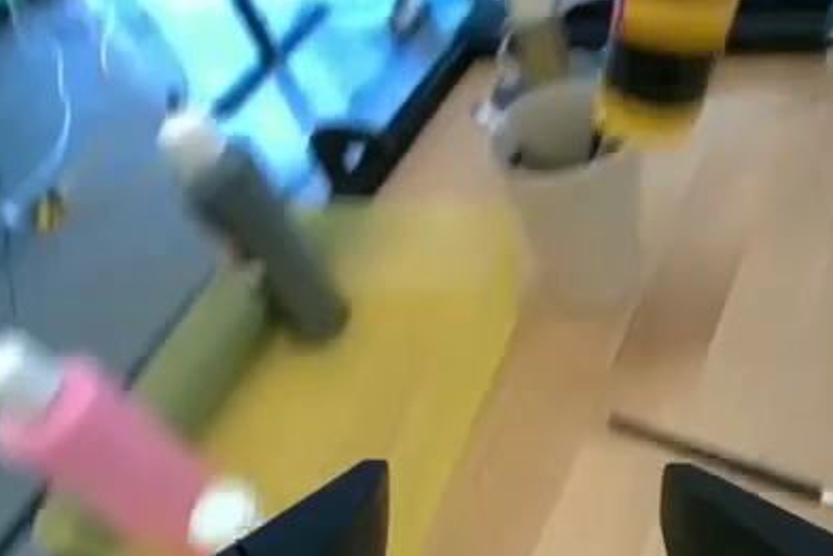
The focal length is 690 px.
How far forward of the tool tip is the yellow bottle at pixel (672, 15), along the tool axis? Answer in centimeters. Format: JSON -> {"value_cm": 10.8}
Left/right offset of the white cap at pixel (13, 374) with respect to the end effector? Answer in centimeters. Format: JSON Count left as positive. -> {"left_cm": 18.7}
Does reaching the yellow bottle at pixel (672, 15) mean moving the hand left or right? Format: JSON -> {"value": "right"}
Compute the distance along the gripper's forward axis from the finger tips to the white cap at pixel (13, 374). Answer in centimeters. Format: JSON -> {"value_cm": 15.6}
